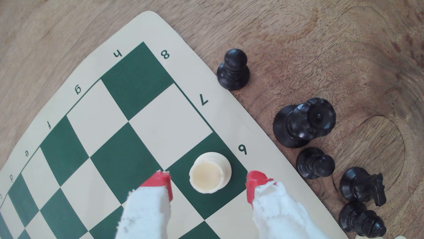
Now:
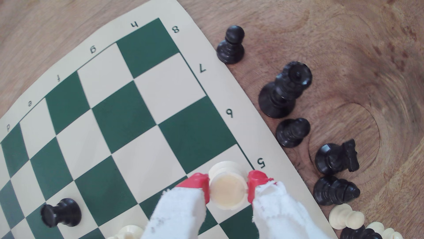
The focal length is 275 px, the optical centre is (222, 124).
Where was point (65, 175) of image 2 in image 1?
[78, 226]
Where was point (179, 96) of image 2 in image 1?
[182, 136]
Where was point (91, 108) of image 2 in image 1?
[89, 157]
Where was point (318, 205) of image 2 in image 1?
[343, 230]
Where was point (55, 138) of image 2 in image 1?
[60, 189]
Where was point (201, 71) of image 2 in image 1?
[203, 103]
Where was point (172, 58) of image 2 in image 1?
[167, 90]
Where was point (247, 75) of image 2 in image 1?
[257, 101]
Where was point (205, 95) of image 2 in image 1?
[212, 131]
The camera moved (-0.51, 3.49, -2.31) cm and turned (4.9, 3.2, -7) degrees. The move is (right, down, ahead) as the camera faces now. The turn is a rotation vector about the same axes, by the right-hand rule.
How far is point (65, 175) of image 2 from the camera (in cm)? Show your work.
Same point in image 1: (78, 226)
Lens distortion: too large to triangulate
Depth by eye ~ 16.3 cm
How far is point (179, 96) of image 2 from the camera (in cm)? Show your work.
Same point in image 1: (182, 136)
Lens distortion: small
With the camera's turn undone = (182, 136) rotated by (-4.9, -3.2, 7) degrees = (163, 154)
Parallax in y = 154 - 96 = 58 px
Pixels from centre = 154 - 124 = 30 px
Depth = (focal length * move down - pixels from centre * move ahead) / parallax = (275 * 3.49 - 30 * (-2.31)) / 58 = (959.75 - (-69.3)) / 58 = 1029.05 / 58 = 17.7 cm
